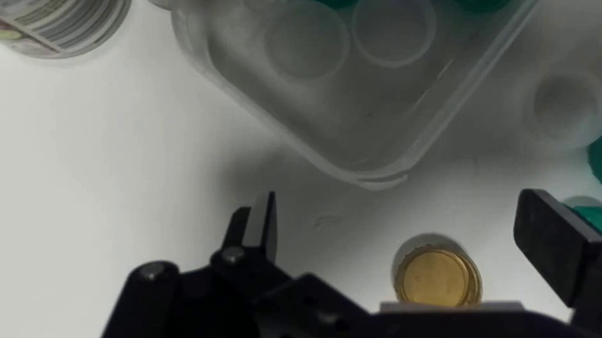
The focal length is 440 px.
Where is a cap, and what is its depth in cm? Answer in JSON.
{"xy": [438, 276], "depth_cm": 21.4}
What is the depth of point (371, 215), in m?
0.216
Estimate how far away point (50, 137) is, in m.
0.211
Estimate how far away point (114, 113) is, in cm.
21.3
